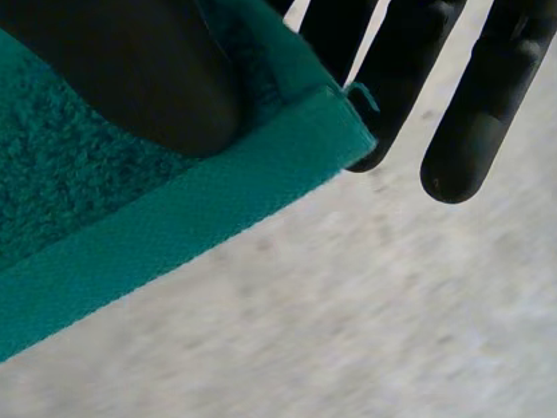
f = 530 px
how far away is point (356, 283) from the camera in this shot 659 mm
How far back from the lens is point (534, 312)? 816 mm
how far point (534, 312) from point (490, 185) 213 mm
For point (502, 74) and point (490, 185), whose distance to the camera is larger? point (490, 185)
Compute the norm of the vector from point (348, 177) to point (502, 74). 551 mm
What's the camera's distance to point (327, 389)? 628 mm
